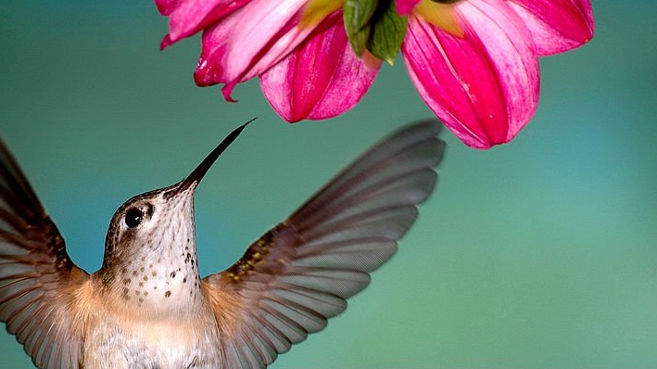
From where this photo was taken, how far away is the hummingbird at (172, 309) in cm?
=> 25.2
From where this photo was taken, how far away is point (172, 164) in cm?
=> 28.6
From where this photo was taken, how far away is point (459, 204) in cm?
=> 28.3
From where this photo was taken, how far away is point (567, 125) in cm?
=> 28.3
